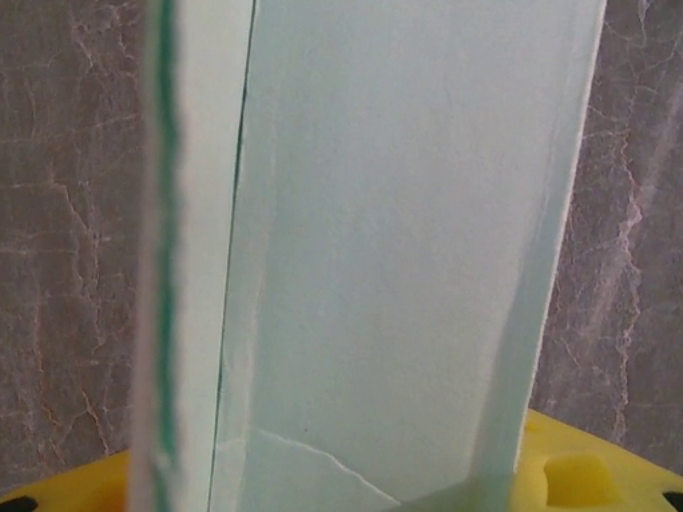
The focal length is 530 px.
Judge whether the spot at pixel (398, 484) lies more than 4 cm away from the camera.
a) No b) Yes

b)

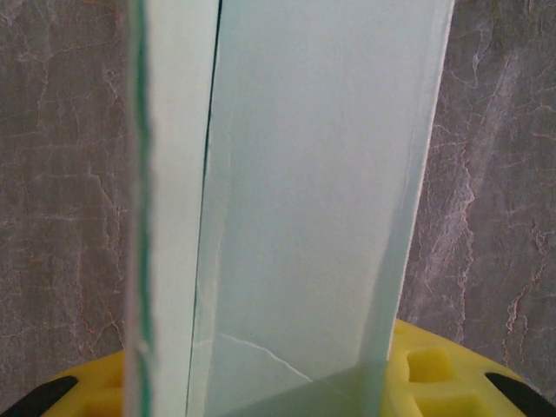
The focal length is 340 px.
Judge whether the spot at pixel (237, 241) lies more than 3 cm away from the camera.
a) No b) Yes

b)

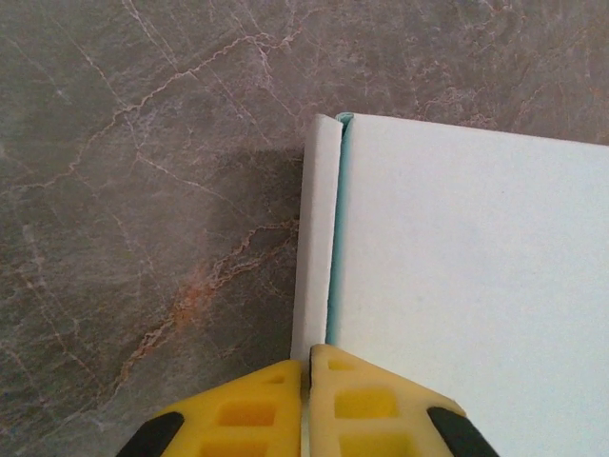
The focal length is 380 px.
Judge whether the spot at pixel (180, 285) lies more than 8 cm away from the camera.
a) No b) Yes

b)

